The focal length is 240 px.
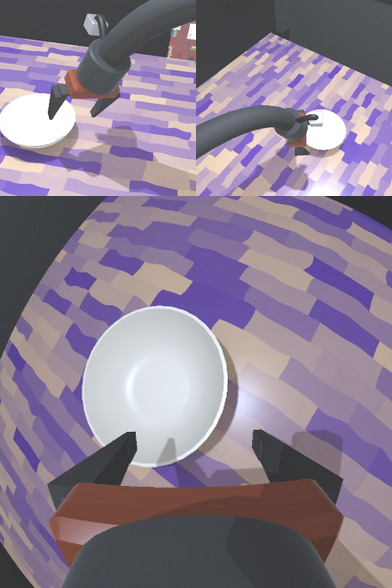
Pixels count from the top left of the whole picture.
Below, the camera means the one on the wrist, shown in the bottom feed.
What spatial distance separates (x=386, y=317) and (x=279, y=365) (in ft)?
0.465

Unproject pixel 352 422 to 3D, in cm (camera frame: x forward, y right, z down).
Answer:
(19.4, 15.2, 2.9)

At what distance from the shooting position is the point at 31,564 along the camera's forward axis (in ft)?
0.960

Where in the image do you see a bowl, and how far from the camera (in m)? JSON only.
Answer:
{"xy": [155, 384], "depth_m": 0.250}

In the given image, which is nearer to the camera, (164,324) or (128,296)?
(164,324)

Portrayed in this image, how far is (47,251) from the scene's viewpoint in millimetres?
440

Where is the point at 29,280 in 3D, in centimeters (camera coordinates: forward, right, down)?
(44.6, -42.0, -28.1)

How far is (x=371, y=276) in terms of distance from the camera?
7.83 inches

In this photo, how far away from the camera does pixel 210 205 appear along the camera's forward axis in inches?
10.52

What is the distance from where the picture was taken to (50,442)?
29.2 cm

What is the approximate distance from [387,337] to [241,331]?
0.164m

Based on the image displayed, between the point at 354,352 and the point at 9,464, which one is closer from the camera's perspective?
the point at 354,352

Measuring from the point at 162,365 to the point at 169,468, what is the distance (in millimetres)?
109

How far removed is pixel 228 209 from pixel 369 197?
5.539 feet

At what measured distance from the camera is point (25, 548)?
0.978 feet

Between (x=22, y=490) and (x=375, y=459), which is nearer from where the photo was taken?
(x=375, y=459)

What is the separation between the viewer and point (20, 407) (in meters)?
0.322

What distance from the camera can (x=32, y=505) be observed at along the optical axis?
0.296 metres
